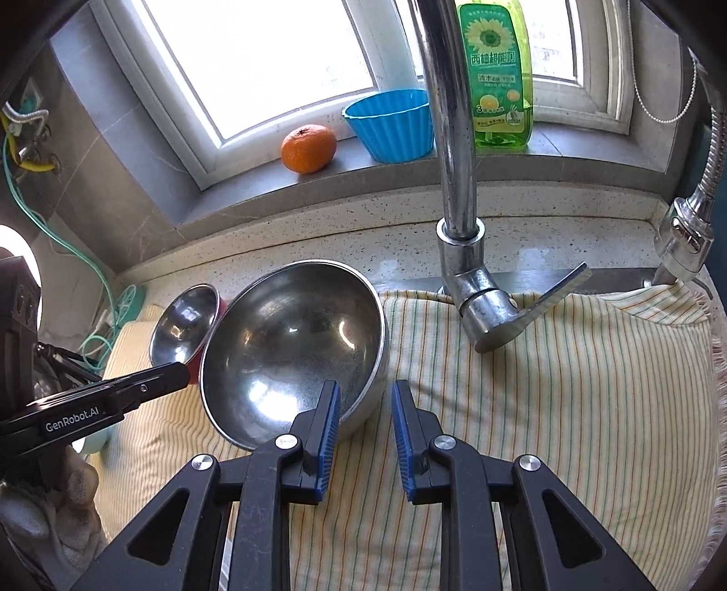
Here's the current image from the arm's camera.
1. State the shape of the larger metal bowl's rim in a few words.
Round, like a circle
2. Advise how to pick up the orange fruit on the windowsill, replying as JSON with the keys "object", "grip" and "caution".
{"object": "orange fruit", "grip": "close the fingers gently around opposite sides", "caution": "avoid squeezing hard, as it may bruise or roll off the sill"}
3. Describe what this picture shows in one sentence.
A gripper reaches toward metal bowls on a striped cloth beside a chrome faucet, with an orange fruit, a blue fluted cup and a green bottle on the windowsill behind.
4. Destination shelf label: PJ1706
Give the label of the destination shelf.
PJ1706
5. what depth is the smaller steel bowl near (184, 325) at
around 11.0 in
